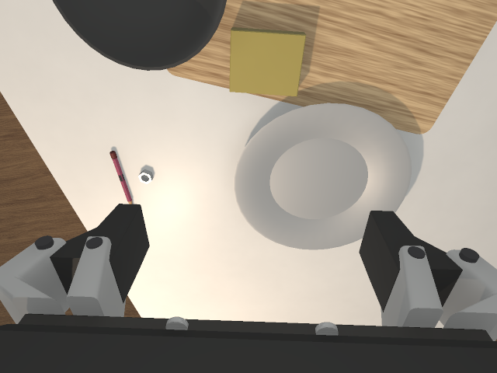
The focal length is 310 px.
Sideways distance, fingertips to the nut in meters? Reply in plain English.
Roughly 0.15m left for the nut.
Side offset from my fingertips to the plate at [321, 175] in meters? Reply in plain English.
0.08m right, more or less.
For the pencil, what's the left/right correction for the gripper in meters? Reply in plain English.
Probably 0.18m left.
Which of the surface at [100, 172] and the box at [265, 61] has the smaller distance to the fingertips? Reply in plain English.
The answer is the box.
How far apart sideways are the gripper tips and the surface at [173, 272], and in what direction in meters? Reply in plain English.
Roughly 0.14m left for the surface at [173, 272].
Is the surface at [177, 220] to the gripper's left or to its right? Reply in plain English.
Left, judging by the image.
